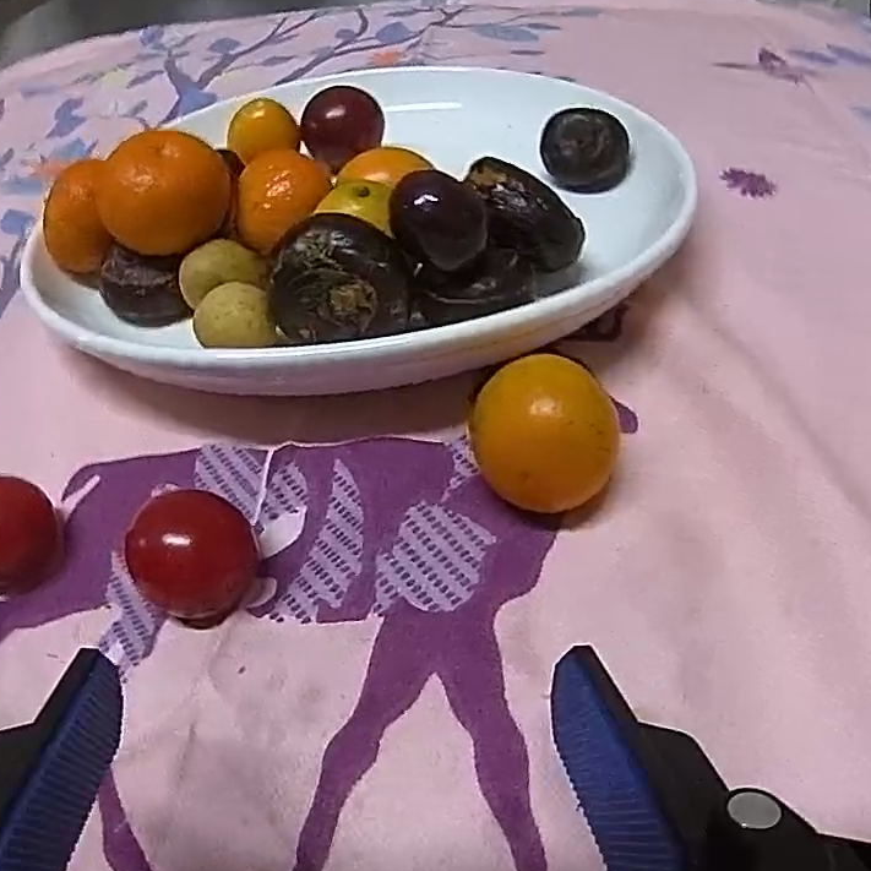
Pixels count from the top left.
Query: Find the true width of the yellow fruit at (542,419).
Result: 3 cm
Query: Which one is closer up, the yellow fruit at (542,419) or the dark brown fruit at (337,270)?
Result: The yellow fruit
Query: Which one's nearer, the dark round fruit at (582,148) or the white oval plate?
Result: The dark round fruit
